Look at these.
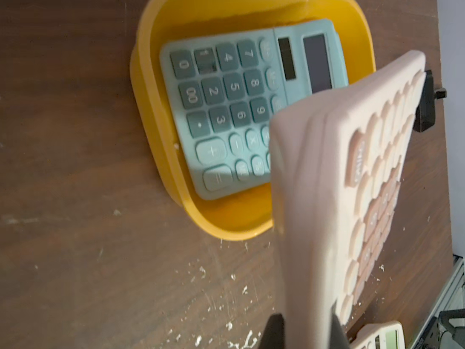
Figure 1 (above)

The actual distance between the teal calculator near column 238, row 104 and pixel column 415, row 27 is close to 46 cm.
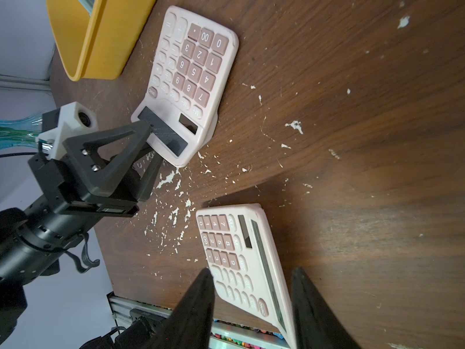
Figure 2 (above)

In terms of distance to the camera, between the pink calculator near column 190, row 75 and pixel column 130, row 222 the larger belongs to pixel column 130, row 222.
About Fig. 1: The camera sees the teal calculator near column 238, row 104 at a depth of 23 cm.
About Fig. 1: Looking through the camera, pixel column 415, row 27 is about 47 cm away.
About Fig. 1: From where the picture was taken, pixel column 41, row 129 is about 21 cm away.
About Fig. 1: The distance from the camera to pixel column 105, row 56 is 22 cm.
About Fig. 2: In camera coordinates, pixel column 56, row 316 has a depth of 64 cm.
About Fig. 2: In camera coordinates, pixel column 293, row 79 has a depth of 16 cm.
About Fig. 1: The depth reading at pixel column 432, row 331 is 53 cm.
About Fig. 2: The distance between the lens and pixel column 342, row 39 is 14 cm.
